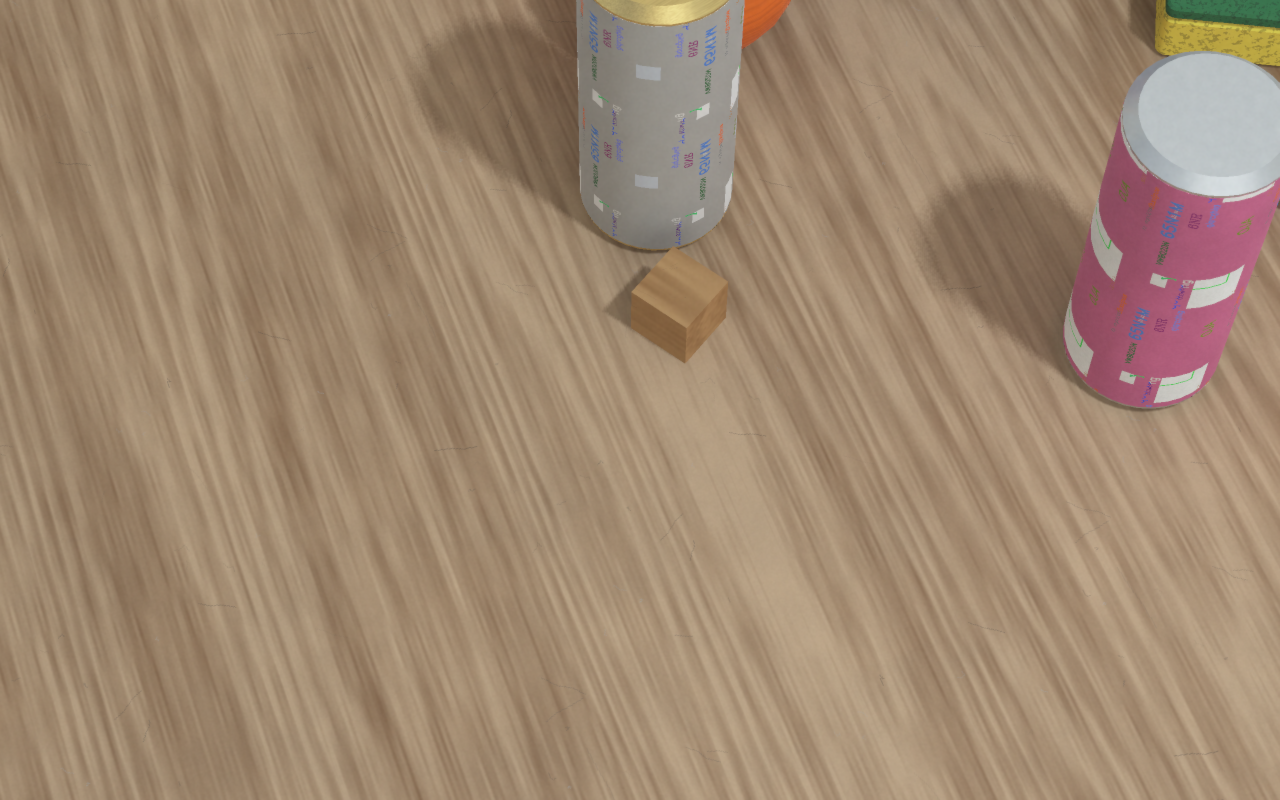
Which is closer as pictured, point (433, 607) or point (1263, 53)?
point (433, 607)

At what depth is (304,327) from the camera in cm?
93.0

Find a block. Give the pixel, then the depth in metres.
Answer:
(679,304), 0.909 metres

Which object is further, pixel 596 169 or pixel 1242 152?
pixel 596 169

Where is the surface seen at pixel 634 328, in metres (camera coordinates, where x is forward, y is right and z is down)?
(0.930, -0.002, -0.024)

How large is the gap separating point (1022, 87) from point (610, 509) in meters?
0.225

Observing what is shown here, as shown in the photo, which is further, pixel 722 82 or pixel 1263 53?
pixel 1263 53

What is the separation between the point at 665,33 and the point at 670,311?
10.9 cm

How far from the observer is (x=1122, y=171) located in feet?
2.702

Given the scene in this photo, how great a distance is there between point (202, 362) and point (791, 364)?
0.651ft

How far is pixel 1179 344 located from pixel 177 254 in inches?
13.40

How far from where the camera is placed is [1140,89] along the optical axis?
2.683 feet

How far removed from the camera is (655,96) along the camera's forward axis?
864mm

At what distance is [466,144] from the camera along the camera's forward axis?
96.8 cm

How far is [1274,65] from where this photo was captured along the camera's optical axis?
0.986 meters

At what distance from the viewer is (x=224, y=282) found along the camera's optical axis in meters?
0.939

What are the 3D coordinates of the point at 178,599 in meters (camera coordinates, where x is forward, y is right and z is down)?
(0.879, -0.148, 0.064)

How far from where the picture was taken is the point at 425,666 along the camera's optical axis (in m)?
0.868
